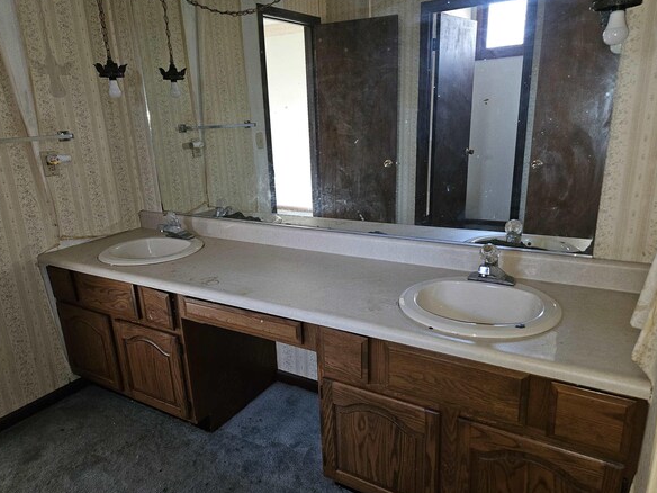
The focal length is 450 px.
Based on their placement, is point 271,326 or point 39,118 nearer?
point 271,326

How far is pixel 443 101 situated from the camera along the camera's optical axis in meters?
1.57

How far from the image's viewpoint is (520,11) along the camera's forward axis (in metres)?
1.40

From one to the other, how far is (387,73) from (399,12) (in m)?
0.20

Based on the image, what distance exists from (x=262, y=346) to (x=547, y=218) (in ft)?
4.64

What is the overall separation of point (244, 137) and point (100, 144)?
2.43 feet

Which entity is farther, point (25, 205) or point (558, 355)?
point (25, 205)

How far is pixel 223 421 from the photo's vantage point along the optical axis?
2.02 metres

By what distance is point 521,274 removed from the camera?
1510 millimetres

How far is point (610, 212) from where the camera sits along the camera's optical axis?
4.48ft

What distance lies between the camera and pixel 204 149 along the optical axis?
2262 millimetres

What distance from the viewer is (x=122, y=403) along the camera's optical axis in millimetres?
2184

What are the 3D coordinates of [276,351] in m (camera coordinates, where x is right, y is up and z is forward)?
(-0.27, -0.55, 2.33)

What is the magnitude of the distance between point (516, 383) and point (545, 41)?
1.02 meters

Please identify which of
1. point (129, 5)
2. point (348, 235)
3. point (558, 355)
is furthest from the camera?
point (129, 5)

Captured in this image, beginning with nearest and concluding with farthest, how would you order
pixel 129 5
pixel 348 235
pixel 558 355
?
pixel 558 355 < pixel 348 235 < pixel 129 5

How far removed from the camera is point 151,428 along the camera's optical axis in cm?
200

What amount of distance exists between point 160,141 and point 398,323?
1705 millimetres

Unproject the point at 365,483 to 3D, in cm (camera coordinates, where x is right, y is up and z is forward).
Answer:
(12, -77, 145)

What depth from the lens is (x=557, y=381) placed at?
1028 mm

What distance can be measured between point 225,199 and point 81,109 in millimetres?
781

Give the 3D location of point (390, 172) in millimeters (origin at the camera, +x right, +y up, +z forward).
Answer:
(240, 283, 1734)
